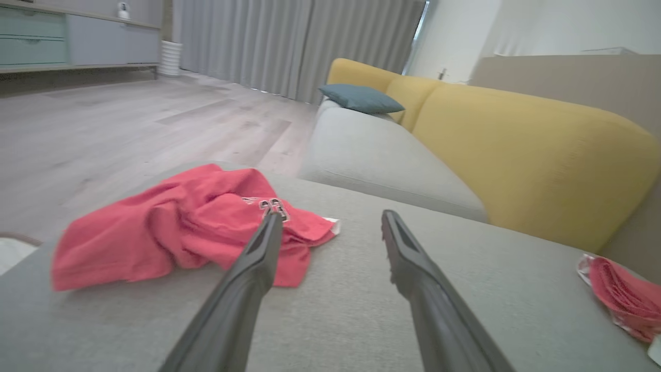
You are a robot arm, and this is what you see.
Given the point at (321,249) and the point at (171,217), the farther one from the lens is the point at (321,249).
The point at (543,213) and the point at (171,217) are 0.83 m apart.
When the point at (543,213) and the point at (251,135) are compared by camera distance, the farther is the point at (251,135).
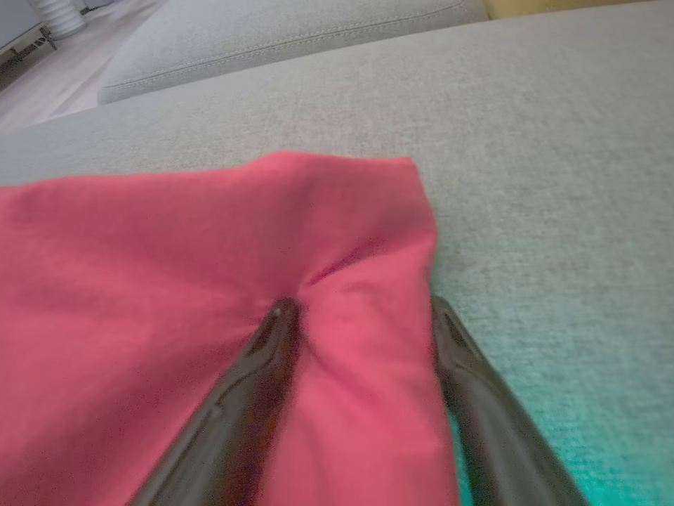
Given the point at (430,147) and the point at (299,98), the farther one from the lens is the point at (299,98).
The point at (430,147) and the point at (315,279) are 0.08 m apart.
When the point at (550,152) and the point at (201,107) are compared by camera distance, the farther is the point at (201,107).
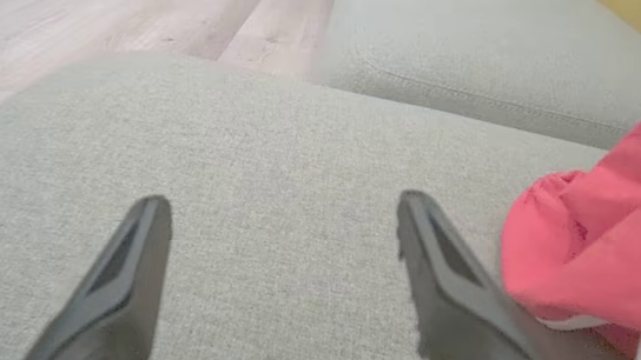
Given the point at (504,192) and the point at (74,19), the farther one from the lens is the point at (74,19).
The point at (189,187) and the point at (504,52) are 0.54 m apart.
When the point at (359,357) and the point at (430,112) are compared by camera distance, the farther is the point at (430,112).
